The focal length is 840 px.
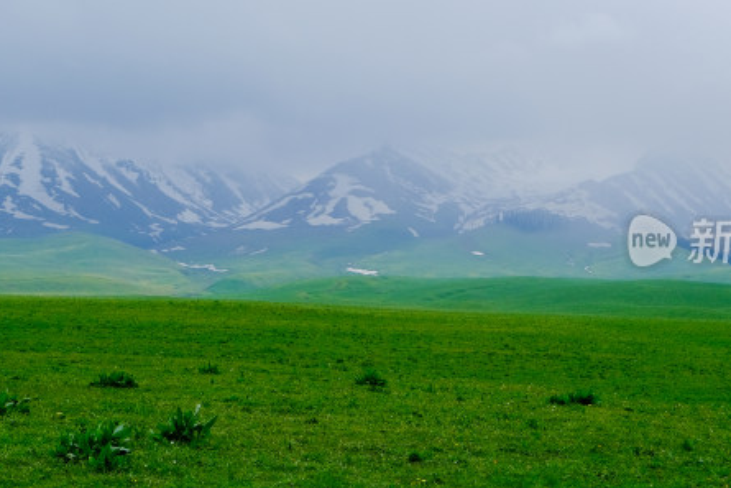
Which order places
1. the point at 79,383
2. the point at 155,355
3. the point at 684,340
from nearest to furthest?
the point at 79,383
the point at 155,355
the point at 684,340

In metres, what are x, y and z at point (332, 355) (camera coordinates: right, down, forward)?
(-1.77, 5.97, 44.73)

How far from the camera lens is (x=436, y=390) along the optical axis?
32733 mm

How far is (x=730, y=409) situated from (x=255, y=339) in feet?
93.6

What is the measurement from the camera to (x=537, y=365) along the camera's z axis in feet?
145

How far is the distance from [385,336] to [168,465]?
40.2m

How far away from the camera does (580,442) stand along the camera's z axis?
75.8 ft

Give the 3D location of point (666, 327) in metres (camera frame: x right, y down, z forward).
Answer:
(28.18, 7.93, 80.24)

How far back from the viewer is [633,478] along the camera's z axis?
19.5 meters

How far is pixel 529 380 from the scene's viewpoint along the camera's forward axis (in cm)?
3851

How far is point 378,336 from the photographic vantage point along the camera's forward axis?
189ft

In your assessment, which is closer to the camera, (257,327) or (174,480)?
(174,480)

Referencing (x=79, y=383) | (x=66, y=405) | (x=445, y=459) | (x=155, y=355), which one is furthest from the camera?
(x=155, y=355)

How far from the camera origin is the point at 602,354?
5111 cm

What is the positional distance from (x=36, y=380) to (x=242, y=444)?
42.7ft

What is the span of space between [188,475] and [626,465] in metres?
10.6

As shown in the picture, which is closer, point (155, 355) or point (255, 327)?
point (155, 355)

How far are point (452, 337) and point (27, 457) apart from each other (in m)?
42.6

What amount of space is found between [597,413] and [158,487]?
16.6 m

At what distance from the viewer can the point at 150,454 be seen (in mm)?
18958

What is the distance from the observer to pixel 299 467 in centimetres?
1888

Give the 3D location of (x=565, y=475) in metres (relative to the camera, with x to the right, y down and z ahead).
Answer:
(4.57, 5.31, 19.46)
